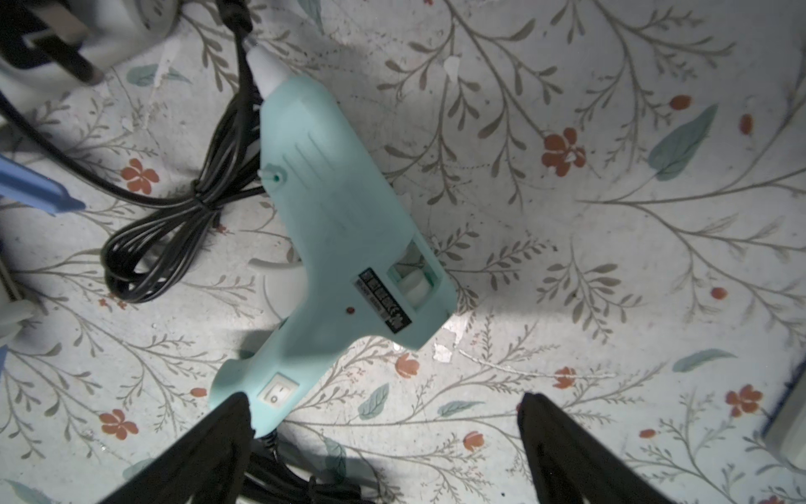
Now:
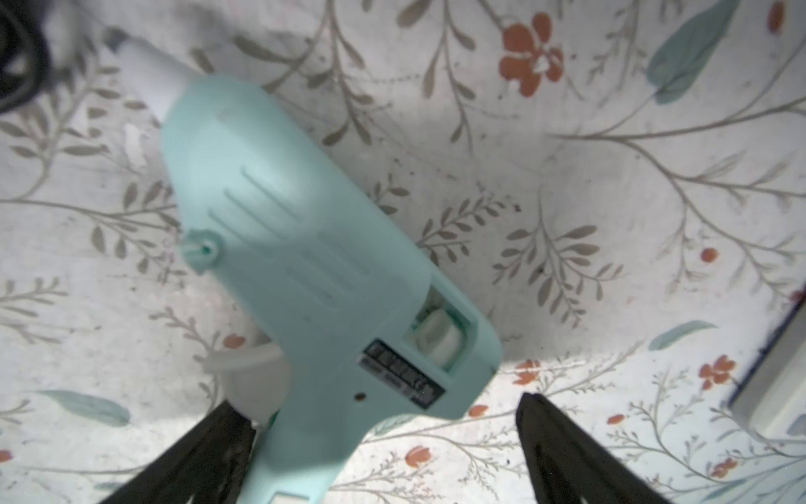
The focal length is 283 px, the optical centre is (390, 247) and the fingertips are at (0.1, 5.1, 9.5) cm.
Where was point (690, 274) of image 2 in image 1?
[703, 308]
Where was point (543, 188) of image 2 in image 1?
[574, 236]
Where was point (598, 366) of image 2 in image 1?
[627, 380]
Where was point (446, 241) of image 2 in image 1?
[503, 269]
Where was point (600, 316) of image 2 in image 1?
[625, 336]
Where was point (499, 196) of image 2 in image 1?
[541, 240]
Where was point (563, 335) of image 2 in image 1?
[594, 349]
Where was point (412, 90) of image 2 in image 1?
[484, 173]
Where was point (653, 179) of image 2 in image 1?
[661, 232]
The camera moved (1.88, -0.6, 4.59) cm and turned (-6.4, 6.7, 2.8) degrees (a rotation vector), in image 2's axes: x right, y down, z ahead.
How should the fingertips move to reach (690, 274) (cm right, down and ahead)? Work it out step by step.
Match in image 1: (703, 308)
Lens distortion: small
Without the rotation = (703, 308) rotated by (6.4, -6.7, -2.8) degrees = (636, 258)
Disparity in x = 636 - 690 = -54 px
Pixels from centre = 636 - 390 = 246 px
Depth = (focal length * move right - pixels from centre * move ahead) / disparity = (283 * 1.88 - 246 * 4.59) / (-54) = (532.04 - 1129.14) / (-54) = -597.1 / (-54) = 11.1 cm
Right of the camera = (x - centre x) * depth / focal length = (690 - 390) * 11.1 / 283 = 11.8 cm
Down from the camera = (y - centre y) * depth / focal length = (274 - 247) * 11.1 / 283 = 1.1 cm
From the fingertips = (right, down, depth) - fingertips = (11.8, 1.1, 11.1) - (0.1, 5.1, 9.5) = (11.7, -4.0, 1.6) cm
Between the fingers? no
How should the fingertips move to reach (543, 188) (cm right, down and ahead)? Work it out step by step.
Match in image 1: (574, 236)
Lens distortion: small
Without the rotation = (574, 236) rotated by (6.4, -6.7, -2.8) degrees = (530, 198)
Disparity in x = 530 - 543 = -13 px
Pixels from centre = 530 - 390 = 140 px
Depth = (focal length * move right - pixels from centre * move ahead) / disparity = (283 * 1.88 - 140 * 4.59) / (-13) = (532.04 - 642.6) / (-13) = -110.56 / (-13) = 8.5 cm
Right of the camera: about 4.6 cm
Down from the camera: about -1.6 cm
From the fingertips = (right, down, depth) - fingertips = (4.6, -1.6, 8.5) - (0.1, 5.1, 9.5) = (4.5, -6.7, -1.0) cm
Between the fingers? no
